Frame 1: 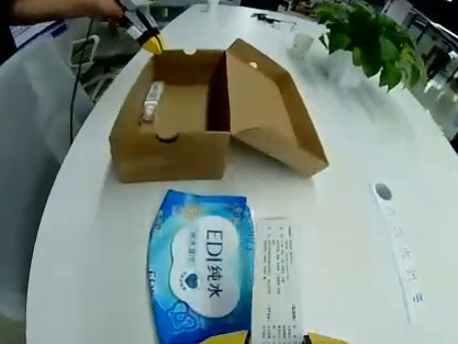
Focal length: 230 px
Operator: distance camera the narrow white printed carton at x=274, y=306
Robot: 4.0 inches
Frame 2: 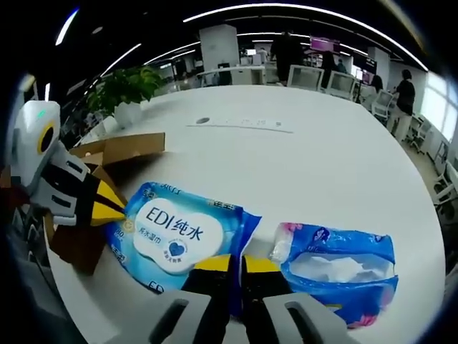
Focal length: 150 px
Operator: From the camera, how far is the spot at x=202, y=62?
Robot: 158.2 inches
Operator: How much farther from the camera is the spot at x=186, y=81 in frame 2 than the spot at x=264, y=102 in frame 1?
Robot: 143.2 inches
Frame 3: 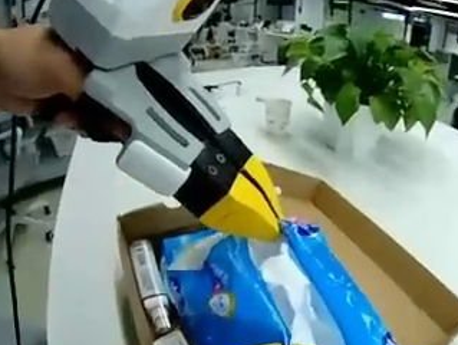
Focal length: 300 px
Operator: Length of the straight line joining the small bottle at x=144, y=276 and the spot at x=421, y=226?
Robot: 16.7 inches
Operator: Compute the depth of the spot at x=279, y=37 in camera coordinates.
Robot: 219.8 inches
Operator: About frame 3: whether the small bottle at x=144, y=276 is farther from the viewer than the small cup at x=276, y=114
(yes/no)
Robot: no
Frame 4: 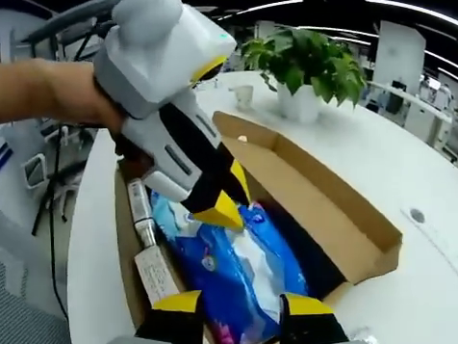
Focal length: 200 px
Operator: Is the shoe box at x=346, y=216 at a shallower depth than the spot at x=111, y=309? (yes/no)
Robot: no
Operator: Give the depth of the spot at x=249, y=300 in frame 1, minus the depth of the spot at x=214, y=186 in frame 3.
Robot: 2.5 inches
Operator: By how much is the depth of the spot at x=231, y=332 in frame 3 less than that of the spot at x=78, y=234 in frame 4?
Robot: 5.6 inches
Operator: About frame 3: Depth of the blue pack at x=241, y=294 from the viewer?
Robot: 5.2 inches
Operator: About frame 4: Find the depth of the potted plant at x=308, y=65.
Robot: 17.8 inches
